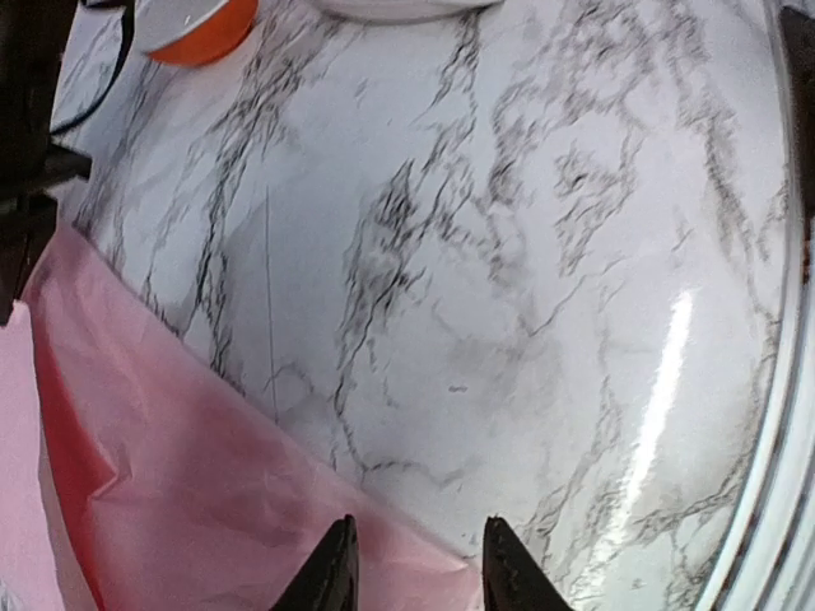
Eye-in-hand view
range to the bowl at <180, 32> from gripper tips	32 centimetres.
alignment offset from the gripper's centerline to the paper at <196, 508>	12 centimetres left, then 9 centimetres down.
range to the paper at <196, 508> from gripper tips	17 centimetres.
